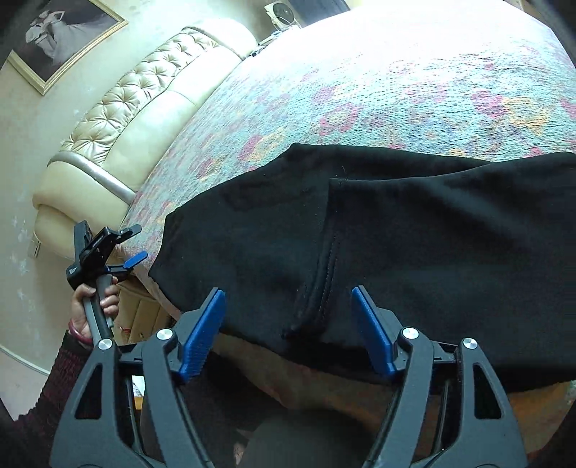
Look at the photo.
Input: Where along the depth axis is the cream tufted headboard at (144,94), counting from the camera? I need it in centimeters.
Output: 83.1 cm
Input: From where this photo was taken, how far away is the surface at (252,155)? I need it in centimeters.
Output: 35.7 cm
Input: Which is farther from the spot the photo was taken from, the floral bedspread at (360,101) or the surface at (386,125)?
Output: the floral bedspread at (360,101)
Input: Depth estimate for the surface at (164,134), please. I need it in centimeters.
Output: 93.1 cm
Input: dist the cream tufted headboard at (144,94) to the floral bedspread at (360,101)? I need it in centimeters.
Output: 120.8 cm
